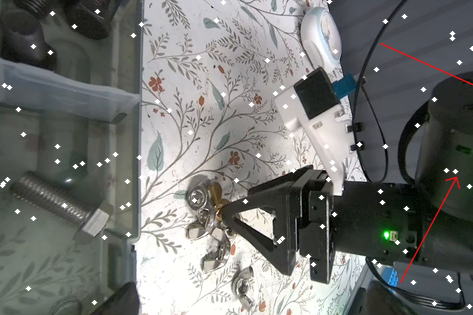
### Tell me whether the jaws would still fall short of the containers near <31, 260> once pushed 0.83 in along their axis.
Yes

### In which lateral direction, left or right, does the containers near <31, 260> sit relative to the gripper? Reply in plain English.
I'm going with left.

